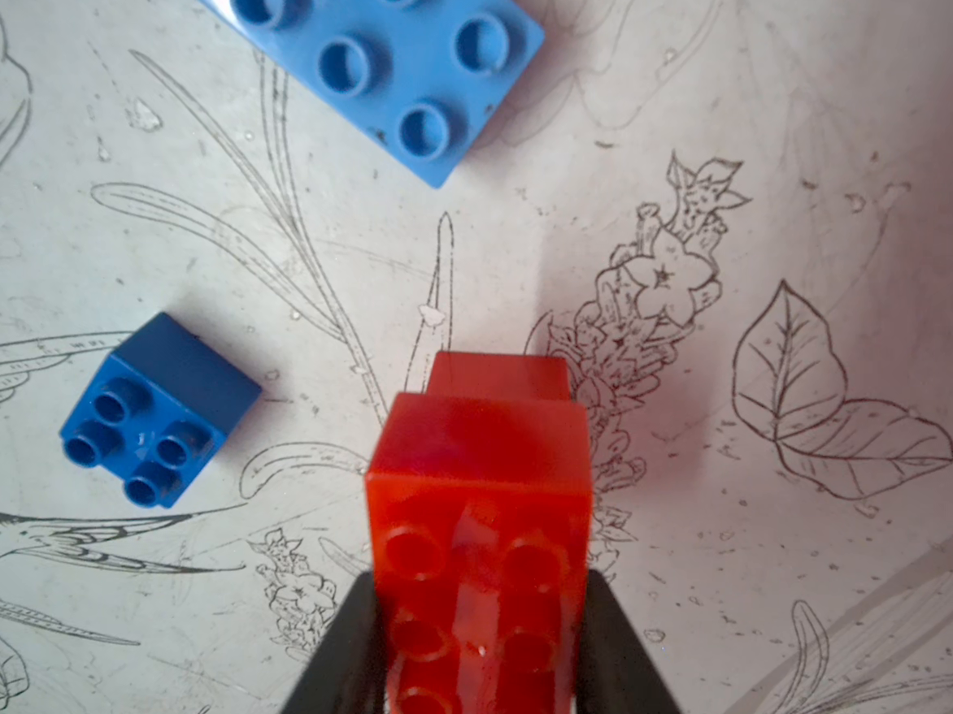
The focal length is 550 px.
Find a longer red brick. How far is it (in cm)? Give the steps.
Position in the image: (474, 558)
Opposite edges: (373, 565), (586, 576)
Size in the image = √((586 - 373)² + (576 - 565)²) = 213 px
Physical size ≈ 3.1 cm
Depth = focal length · physical size / size in the image = 550 · 3.1 / 213 = 8.0 cm
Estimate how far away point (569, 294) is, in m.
0.127
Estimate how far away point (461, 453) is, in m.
0.080
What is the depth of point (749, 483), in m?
0.144
